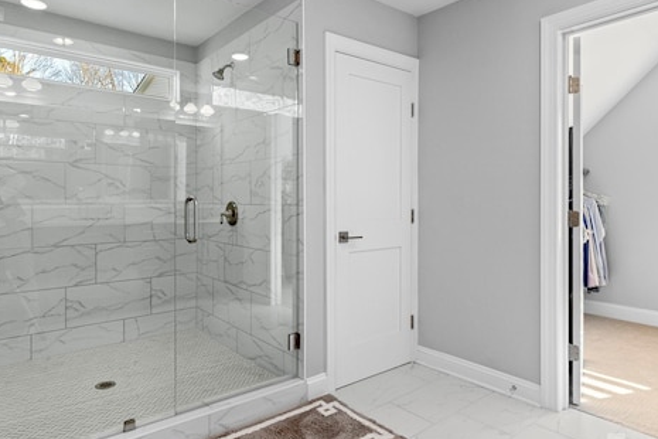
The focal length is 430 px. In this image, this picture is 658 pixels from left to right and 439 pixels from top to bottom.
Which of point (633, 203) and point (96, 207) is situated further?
point (633, 203)

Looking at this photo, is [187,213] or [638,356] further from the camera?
[638,356]

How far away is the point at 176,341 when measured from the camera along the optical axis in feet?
9.03

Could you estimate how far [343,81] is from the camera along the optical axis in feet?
9.02

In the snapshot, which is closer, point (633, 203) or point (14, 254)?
point (14, 254)

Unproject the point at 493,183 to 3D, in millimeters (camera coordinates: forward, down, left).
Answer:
(2769, -227, -1013)

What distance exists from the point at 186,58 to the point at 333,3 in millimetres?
980

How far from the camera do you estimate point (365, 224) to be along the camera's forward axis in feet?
9.51

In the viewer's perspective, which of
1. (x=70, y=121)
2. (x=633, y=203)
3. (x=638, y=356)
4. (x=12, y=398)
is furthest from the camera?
(x=633, y=203)

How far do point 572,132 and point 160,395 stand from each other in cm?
271

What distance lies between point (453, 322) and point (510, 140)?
124 centimetres

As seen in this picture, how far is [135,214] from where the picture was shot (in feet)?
9.55

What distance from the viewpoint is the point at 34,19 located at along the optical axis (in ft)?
7.71

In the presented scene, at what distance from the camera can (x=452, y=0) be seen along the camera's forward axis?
9.57 ft

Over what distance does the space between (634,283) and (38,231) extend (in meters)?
5.02

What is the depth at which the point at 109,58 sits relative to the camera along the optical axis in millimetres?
2723

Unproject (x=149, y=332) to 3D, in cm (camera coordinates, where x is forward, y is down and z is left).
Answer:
(300, 80, 129)

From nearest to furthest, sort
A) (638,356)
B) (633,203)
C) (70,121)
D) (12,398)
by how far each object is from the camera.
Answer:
(12,398) < (70,121) < (638,356) < (633,203)

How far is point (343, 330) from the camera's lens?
2.79 meters

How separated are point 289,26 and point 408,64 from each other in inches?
37.3

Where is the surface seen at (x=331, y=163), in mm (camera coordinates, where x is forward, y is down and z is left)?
(2689, -349, -10)

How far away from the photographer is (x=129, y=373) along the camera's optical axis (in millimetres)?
2576

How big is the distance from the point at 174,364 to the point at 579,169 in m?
2.63
